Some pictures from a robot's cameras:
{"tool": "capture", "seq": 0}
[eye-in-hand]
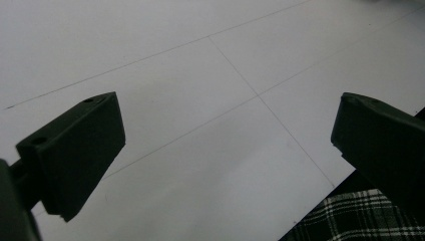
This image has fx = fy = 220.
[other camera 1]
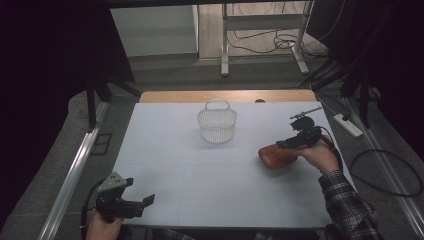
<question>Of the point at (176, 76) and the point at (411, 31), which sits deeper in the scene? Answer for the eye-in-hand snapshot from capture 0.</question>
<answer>point at (411, 31)</answer>
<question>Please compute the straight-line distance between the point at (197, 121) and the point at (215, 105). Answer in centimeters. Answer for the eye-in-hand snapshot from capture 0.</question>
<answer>2.5</answer>
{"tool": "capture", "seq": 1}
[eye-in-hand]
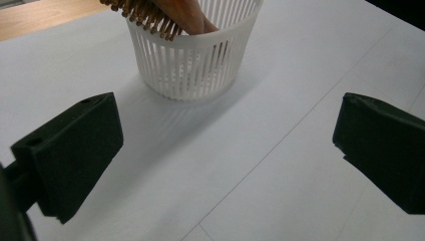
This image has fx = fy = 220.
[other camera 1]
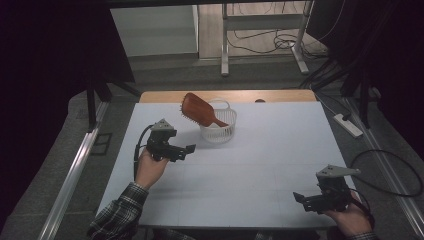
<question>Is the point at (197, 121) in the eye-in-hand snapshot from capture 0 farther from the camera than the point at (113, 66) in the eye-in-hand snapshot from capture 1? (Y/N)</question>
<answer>N.</answer>
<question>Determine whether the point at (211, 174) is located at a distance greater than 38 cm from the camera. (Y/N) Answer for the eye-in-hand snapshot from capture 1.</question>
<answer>N.</answer>
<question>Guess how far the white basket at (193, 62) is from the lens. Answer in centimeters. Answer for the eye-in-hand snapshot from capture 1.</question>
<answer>18.8</answer>
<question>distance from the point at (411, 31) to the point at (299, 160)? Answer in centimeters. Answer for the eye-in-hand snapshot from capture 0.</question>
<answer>29.8</answer>
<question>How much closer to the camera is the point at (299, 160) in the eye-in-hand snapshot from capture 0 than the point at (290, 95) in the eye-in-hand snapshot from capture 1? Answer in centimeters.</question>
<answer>8.3</answer>
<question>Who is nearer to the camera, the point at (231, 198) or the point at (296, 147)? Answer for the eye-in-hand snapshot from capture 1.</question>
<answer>point at (231, 198)</answer>
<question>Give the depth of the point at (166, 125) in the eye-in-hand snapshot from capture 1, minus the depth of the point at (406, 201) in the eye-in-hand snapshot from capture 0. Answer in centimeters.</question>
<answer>16.1</answer>
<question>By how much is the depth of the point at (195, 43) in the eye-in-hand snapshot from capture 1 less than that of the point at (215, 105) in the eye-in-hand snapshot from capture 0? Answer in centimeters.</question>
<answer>3.8</answer>
